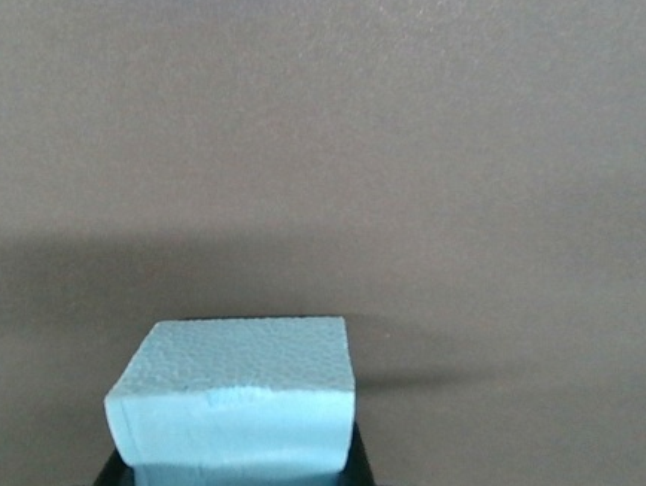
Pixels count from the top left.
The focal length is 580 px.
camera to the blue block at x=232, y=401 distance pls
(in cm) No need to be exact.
The camera is 12 cm from the blue block at x=232, y=401.
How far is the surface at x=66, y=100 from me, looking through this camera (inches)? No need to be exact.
I'd estimate 6 in.
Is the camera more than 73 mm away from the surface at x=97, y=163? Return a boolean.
True
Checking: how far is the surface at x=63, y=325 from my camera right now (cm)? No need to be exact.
I'd say 18 cm.
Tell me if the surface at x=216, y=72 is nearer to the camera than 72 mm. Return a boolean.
False
